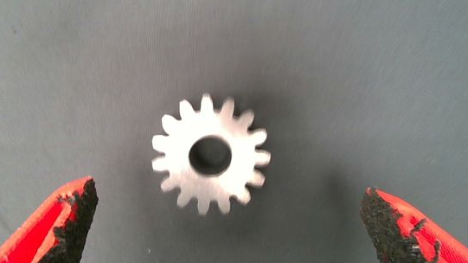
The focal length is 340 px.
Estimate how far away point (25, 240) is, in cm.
6.9
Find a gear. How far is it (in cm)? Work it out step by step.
Location: (204, 123)
Endpoints: (163, 154), (270, 154)
Apparent size = 270 − 163 = 107 px
Physical size ≈ 3.8 cm
Depth = focal length × physical size ÷ apparent size = 340 × 3.8 ÷ 107 = 12.1 cm
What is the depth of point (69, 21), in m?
0.145
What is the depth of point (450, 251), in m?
0.070
